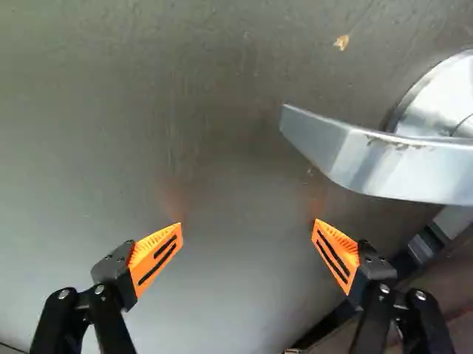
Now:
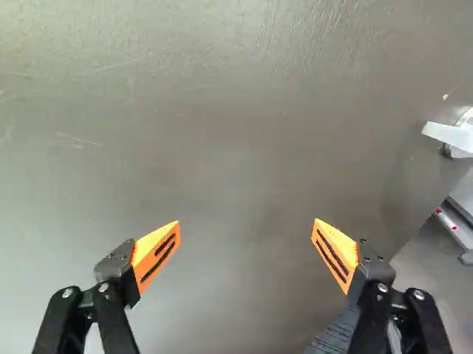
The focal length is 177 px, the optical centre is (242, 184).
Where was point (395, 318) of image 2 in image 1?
on the gripper
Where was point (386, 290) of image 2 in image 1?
on the gripper
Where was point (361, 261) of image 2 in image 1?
on the gripper
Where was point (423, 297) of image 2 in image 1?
on the gripper
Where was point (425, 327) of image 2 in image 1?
on the gripper
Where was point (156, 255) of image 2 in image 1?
on the gripper
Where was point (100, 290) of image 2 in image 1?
on the gripper
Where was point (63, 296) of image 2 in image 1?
on the gripper
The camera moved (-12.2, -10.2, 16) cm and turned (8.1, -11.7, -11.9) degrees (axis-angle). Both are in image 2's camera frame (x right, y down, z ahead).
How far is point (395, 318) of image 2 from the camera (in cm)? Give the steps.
In image 1: it moves with the camera, so can't triangulate
Estimated depth ≈ 10.3 cm
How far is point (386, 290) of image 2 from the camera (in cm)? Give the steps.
In image 1: it moves with the camera, so can't triangulate
Estimated depth ≈ 10.2 cm
